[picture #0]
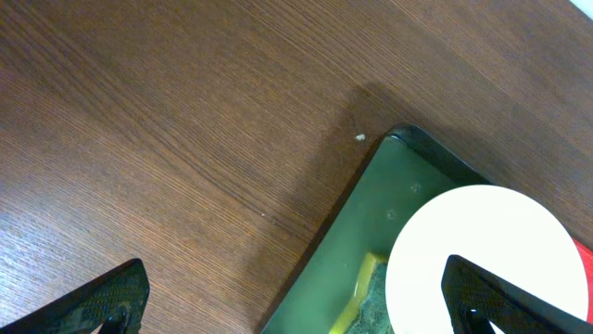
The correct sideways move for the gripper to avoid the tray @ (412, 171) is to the left.
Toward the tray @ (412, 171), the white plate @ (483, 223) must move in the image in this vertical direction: up.
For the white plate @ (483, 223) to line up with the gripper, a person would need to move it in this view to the left.
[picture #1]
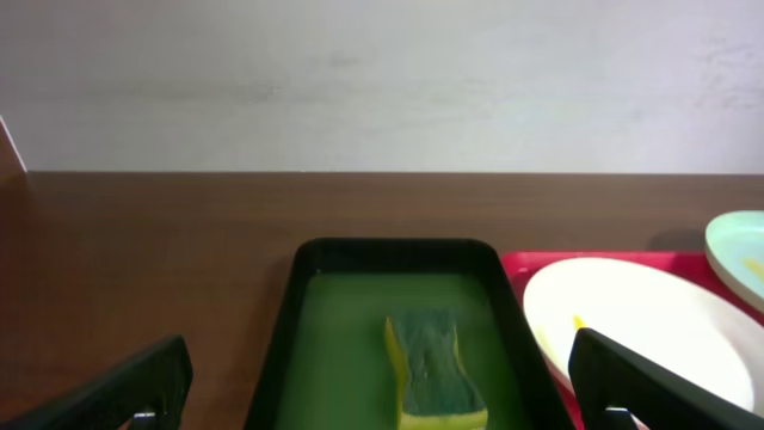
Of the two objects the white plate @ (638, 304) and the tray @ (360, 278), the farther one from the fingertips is the white plate.
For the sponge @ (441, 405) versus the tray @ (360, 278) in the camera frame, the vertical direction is down.
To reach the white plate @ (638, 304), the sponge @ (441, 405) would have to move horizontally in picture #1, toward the right.
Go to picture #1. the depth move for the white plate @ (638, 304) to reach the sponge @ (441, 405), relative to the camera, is closer
